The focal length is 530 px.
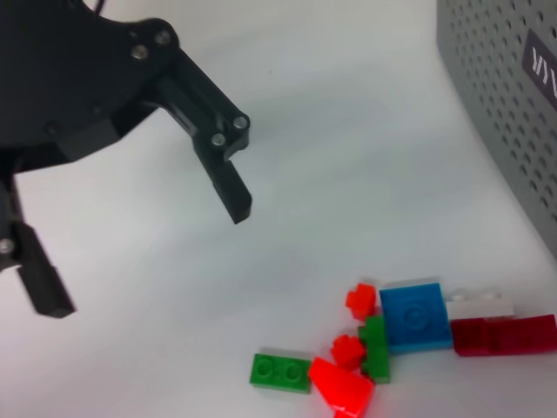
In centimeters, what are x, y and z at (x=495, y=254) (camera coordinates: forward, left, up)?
(29.4, -11.7, -2.3)

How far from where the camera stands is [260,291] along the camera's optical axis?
31.3 centimetres

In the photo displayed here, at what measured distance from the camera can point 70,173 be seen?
1.282 feet

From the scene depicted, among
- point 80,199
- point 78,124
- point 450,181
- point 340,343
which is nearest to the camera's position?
point 78,124

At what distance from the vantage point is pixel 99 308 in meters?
0.330

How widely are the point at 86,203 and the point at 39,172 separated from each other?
0.055m

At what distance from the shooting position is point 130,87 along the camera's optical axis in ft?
0.590

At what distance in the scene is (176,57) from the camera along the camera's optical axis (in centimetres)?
18.8

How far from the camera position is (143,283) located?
0.333 metres

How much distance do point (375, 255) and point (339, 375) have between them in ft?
0.243

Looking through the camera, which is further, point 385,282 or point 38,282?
point 385,282

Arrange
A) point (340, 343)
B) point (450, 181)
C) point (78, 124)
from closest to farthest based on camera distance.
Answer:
point (78, 124) < point (340, 343) < point (450, 181)

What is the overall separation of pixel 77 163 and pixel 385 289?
0.246 meters

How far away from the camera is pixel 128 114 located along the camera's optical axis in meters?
0.186

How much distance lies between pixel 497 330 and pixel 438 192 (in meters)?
0.089

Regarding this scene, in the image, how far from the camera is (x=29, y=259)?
0.175 metres

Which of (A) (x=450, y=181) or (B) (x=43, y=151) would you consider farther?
(A) (x=450, y=181)

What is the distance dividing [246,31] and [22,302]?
0.260 meters

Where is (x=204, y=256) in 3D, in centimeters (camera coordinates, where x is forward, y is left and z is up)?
(33.3, 5.0, -2.8)

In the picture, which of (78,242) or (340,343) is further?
(78,242)

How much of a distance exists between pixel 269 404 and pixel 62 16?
0.207 meters

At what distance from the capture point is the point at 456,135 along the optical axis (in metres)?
0.337

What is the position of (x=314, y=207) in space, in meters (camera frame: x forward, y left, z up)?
(0.333, -0.020, 0.003)
